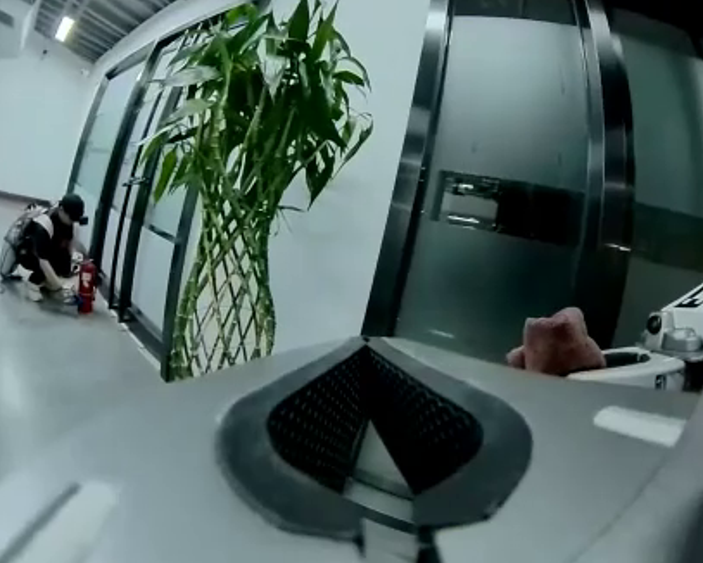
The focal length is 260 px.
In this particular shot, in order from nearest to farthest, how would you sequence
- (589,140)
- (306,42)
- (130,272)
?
(306,42) < (589,140) < (130,272)

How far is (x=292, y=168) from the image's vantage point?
691mm

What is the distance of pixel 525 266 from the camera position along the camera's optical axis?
78.8 centimetres

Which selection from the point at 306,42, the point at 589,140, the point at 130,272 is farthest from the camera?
the point at 130,272

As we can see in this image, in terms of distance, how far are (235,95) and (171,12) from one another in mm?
3015

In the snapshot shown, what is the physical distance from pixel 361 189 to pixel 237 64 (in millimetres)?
588

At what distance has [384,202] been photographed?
893mm

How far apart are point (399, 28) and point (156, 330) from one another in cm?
232.5

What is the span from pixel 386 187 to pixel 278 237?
499 mm

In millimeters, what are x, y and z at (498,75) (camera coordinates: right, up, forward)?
(589, 784, 719)

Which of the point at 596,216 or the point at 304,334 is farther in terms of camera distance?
the point at 304,334

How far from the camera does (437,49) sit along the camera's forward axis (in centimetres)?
70.4

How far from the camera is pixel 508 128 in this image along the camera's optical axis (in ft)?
2.447

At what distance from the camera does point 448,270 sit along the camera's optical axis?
884 mm

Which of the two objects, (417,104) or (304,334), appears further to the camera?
(304,334)

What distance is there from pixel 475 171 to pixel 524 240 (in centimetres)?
30.1

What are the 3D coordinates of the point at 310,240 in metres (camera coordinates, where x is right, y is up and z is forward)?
(-0.166, 0.157, 1.020)

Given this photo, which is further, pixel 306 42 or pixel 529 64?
pixel 529 64

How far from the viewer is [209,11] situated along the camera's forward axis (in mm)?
1269

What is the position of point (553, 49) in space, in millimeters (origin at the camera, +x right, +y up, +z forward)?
(843, 894, 604)

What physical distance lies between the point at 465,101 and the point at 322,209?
0.722m

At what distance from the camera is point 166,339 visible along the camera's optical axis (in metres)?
1.535

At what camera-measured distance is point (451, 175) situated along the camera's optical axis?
0.847 meters
